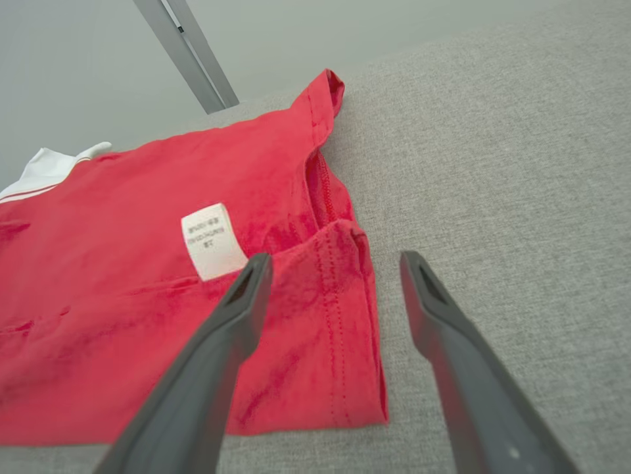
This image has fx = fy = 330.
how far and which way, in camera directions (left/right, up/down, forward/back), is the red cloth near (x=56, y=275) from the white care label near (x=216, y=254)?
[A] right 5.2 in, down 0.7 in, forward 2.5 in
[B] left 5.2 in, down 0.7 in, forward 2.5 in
[B] left 5.2 in, down 0.7 in, forward 2.5 in
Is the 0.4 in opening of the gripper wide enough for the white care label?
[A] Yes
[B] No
[B] No
